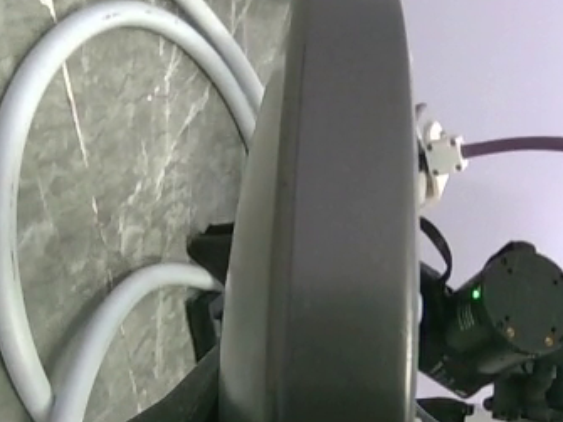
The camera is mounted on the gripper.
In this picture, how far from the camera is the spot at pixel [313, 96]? 7.4 cm from the camera.
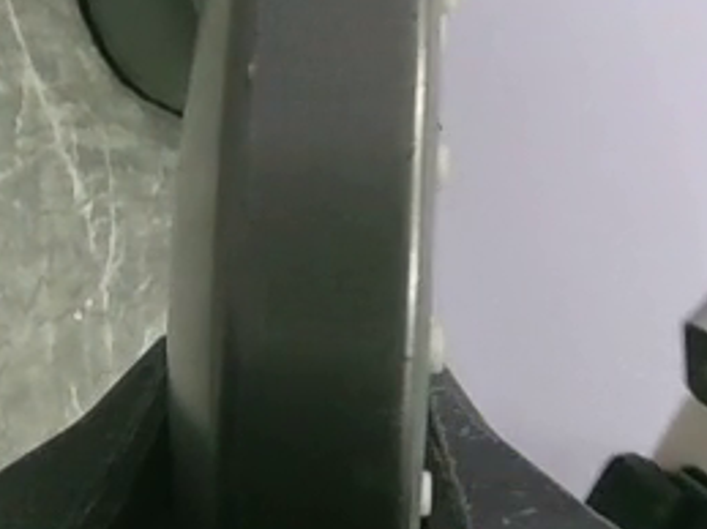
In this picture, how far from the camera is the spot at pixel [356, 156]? 7.4 cm from the camera.
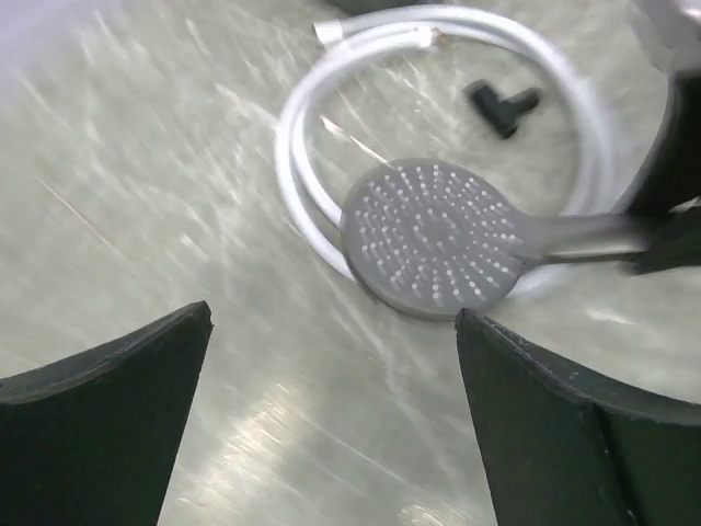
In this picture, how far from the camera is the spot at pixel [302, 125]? 43.5 cm from the camera.
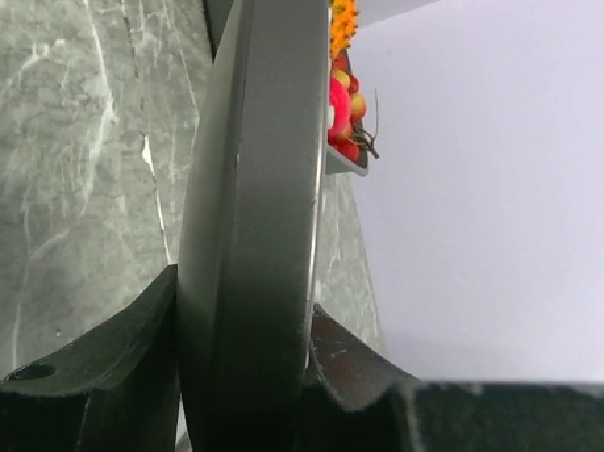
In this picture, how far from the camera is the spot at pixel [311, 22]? 7.9 cm from the camera.
